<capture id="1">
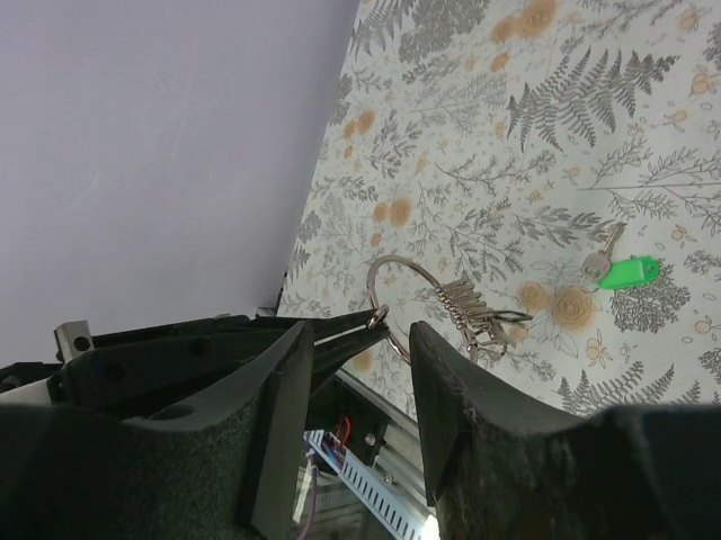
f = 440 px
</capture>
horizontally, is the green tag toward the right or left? Right
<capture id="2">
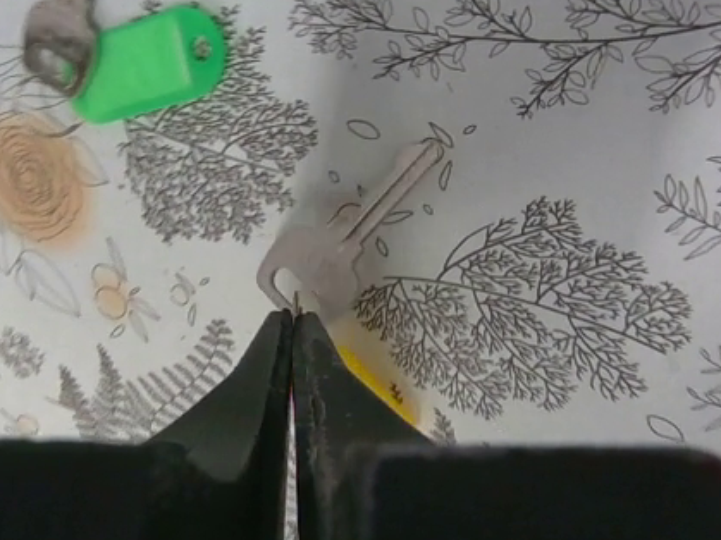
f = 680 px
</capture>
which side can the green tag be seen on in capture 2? Left
